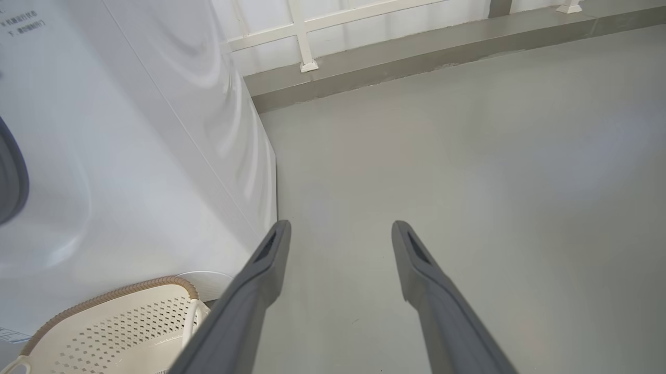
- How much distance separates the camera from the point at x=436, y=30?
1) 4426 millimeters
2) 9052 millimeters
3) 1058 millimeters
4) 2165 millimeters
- 3)
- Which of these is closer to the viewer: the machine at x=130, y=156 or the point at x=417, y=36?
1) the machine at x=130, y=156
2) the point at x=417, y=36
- 1)
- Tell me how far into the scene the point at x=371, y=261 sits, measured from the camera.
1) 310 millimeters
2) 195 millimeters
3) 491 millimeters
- 3)
